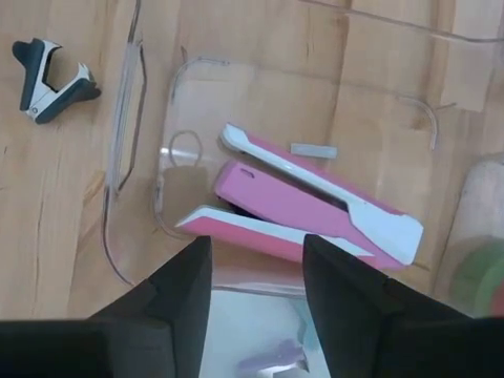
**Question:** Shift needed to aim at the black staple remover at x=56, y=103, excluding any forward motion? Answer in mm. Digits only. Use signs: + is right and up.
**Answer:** [-134, +29]

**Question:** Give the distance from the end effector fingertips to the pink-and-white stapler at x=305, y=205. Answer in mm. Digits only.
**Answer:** 142

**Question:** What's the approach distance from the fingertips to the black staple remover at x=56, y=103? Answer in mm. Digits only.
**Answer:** 151

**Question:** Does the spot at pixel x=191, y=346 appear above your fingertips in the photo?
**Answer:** no

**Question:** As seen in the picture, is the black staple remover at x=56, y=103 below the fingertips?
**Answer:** no

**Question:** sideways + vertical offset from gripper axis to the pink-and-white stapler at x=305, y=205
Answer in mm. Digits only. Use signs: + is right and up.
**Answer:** [+44, -40]

